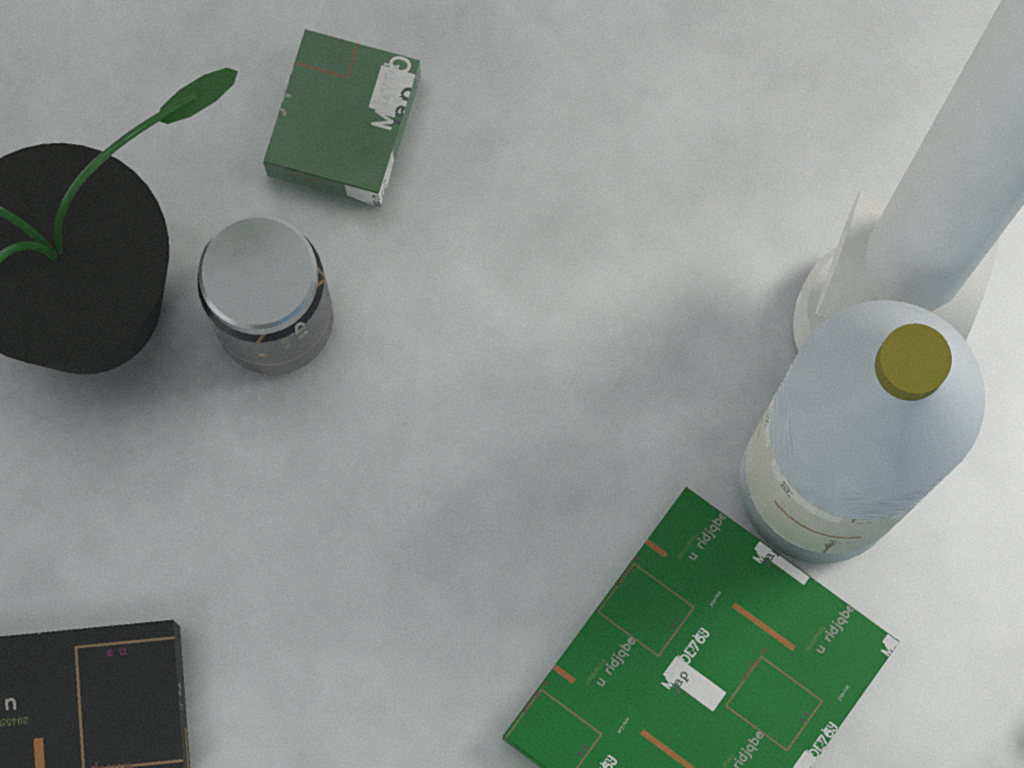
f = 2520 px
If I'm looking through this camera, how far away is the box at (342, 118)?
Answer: 137 cm
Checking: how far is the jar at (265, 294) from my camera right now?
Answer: 127 cm
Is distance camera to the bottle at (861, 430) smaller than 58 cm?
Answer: no
